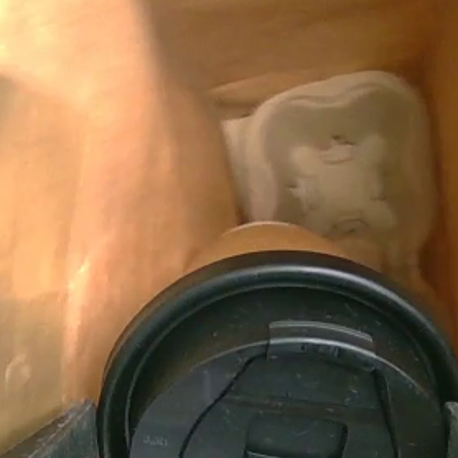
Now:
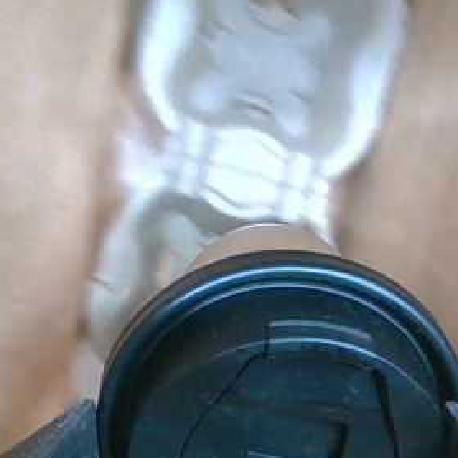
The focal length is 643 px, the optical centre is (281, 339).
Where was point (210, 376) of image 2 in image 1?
moved
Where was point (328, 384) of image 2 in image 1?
moved
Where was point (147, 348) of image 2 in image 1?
moved
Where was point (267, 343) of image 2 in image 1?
moved
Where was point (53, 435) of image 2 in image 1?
on the gripper
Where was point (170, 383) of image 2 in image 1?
moved
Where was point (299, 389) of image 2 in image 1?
moved
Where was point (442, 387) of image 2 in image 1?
on the gripper
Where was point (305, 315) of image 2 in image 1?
moved
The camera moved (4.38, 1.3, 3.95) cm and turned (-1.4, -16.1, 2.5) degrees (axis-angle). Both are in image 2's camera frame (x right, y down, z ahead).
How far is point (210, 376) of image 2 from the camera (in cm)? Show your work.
Match in image 1: it moved, so can't triangulate
Depth by eye ≈ 12.1 cm
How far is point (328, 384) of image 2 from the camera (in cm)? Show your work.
Match in image 1: it moved, so can't triangulate
Depth by eye ≈ 12.4 cm
